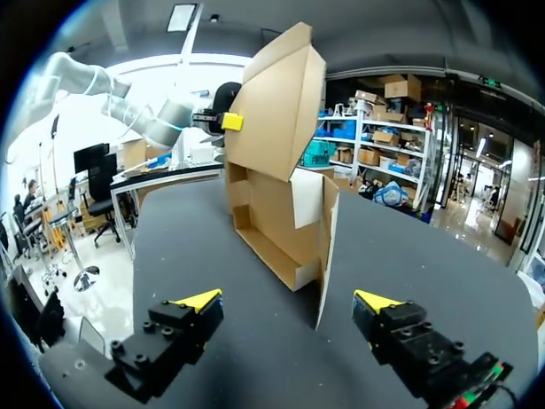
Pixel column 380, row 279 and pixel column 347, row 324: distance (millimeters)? About 102 millimeters.
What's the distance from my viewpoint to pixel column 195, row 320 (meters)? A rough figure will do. About 0.07 meters.
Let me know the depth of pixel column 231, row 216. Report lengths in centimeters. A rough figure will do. About 43 centimeters.
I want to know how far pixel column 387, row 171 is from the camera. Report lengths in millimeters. About 2274 millimeters.
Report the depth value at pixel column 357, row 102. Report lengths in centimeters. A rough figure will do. About 245 centimeters.
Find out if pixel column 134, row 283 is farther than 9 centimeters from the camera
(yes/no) Yes.
